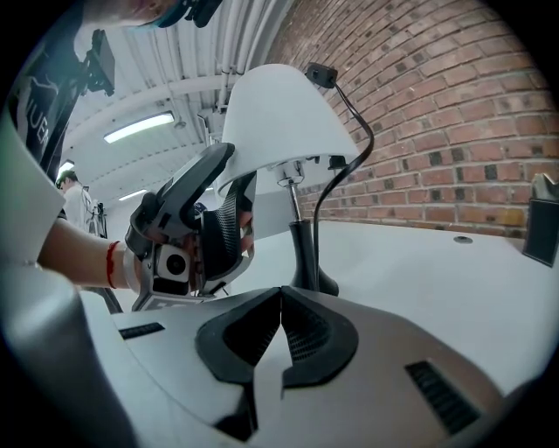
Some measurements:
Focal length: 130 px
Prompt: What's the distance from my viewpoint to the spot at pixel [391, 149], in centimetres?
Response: 36.9 cm

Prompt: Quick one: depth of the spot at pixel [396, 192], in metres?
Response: 0.402 m

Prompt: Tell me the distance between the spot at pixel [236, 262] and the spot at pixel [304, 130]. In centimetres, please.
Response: 13.4 cm

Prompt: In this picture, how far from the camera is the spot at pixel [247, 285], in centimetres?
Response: 29.9 cm

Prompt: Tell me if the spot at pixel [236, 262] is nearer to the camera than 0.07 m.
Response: no

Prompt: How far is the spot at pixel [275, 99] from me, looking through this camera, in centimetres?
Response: 11.4 cm

